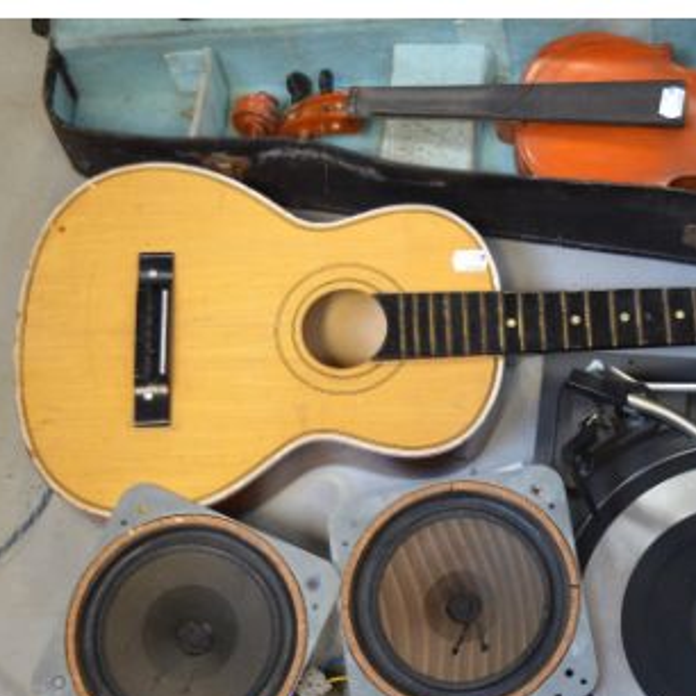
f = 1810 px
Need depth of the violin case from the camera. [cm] 156 cm.
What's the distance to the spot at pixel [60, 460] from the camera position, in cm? 148 cm.
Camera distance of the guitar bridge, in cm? 150 cm.
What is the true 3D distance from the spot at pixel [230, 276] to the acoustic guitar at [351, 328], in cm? 11 cm.
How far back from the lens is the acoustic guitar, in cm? 154 cm.
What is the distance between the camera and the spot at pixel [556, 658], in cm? 134 cm.
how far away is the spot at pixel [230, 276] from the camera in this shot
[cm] 152 cm.
